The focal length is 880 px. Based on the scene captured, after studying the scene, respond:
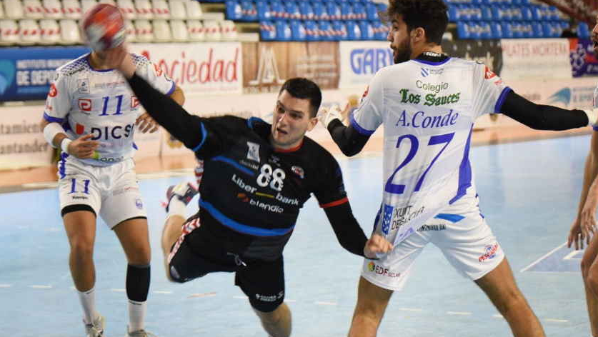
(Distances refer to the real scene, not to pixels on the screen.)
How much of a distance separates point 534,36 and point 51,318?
25.5 meters

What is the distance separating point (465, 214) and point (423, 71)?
74cm

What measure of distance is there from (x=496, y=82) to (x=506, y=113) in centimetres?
17

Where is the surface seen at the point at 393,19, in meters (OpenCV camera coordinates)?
(0.47, -0.75, 4.40)

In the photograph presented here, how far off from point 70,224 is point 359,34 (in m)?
19.6

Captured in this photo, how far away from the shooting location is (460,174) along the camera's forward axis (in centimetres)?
438

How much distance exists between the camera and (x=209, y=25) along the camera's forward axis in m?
20.8

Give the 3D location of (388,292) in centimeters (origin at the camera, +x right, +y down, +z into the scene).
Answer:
(44, 62, 437)

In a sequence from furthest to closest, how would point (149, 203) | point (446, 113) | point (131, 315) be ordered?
point (149, 203) → point (131, 315) → point (446, 113)

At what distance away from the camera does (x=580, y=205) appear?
17.5ft

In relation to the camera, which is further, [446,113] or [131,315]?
[131,315]

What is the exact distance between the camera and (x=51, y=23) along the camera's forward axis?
17688 millimetres

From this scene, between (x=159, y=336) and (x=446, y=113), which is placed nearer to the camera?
(x=446, y=113)

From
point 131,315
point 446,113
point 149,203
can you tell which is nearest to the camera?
point 446,113

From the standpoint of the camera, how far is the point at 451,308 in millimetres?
6519

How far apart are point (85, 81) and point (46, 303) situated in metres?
2.16

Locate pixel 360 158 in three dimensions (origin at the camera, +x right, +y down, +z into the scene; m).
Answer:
(1.25, -0.20, 17.82)

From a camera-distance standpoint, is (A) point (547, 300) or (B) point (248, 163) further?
(A) point (547, 300)

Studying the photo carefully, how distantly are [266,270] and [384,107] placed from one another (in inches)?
44.4

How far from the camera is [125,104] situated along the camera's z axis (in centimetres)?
592

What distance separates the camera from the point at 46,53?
16.6 m

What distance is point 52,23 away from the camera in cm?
1769

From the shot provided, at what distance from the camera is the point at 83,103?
578cm
